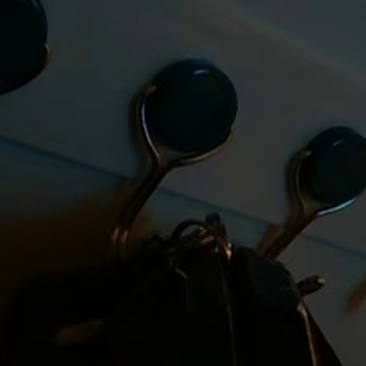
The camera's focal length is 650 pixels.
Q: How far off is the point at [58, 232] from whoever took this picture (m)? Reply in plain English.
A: The point at [58, 232] is at a depth of 0.129 metres.
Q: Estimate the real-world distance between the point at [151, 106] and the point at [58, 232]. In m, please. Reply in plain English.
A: The point at [151, 106] and the point at [58, 232] are 0.031 metres apart.
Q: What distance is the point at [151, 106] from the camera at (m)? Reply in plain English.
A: From the viewpoint of this photo, the point at [151, 106] is 0.124 metres away.
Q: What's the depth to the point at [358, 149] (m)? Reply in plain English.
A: The camera sees the point at [358, 149] at a depth of 0.148 metres.
